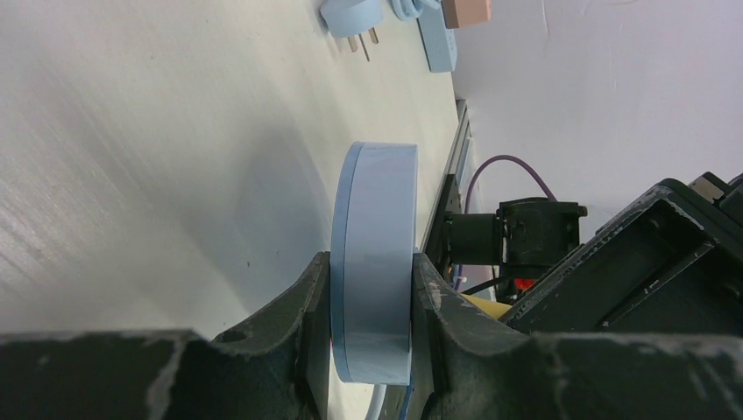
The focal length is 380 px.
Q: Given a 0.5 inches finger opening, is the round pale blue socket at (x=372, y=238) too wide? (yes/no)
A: Yes
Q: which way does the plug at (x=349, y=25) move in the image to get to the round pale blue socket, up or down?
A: Down
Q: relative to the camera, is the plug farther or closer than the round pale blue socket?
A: Farther
